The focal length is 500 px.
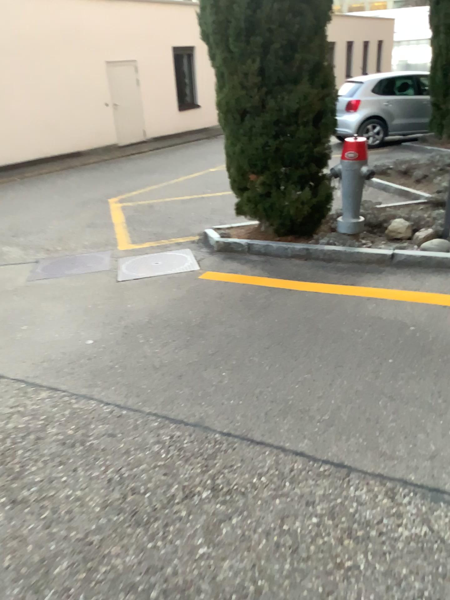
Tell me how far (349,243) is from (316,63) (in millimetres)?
1474

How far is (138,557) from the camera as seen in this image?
5.40ft

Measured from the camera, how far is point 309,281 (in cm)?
366

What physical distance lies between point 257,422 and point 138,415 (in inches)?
22.9

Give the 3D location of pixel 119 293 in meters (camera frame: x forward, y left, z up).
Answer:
(3.86, 0.81, 0.00)

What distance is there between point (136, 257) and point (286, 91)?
1943 millimetres

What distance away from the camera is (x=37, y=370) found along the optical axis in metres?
2.86

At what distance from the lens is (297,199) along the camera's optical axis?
14.1 ft

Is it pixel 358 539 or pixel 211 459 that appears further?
pixel 211 459

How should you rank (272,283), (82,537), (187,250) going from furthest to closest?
1. (187,250)
2. (272,283)
3. (82,537)

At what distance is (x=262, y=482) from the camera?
1.90 meters

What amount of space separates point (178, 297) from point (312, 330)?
3.64 ft

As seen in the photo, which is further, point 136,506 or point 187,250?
point 187,250

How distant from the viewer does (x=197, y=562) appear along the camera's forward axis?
5.28ft

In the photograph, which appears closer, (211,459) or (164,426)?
(211,459)

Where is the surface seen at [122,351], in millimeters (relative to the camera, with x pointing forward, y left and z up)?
(2984, 614, -350)

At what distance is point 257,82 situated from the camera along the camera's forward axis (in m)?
3.90

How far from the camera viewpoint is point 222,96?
4031 mm

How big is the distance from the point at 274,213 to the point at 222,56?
1323mm

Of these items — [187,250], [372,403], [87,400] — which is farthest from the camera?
[187,250]

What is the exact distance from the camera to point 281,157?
13.7 ft

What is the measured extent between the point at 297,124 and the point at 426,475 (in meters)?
3.02

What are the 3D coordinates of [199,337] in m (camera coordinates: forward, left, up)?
(3.06, 0.15, -0.27)
